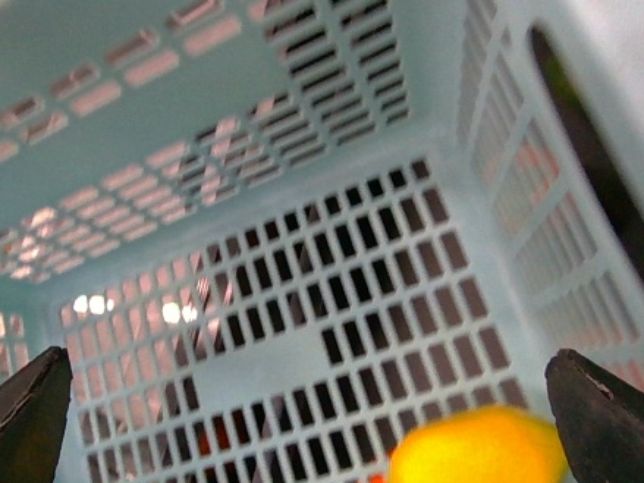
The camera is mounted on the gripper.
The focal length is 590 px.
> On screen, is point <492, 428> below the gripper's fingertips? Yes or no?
Yes.
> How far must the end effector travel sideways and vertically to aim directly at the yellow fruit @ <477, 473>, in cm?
8.8 cm right and 14.6 cm down to line up with the yellow fruit @ <477, 473>.
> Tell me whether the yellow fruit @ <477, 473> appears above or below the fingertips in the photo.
In the photo, the yellow fruit @ <477, 473> is below the fingertips.
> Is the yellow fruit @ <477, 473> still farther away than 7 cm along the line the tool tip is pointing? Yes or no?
yes
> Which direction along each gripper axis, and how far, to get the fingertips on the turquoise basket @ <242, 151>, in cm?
In the end effector's own frame, reaching the turquoise basket @ <242, 151> takes a move of 1.6 cm left, 4.5 cm down and 21.4 cm forward.
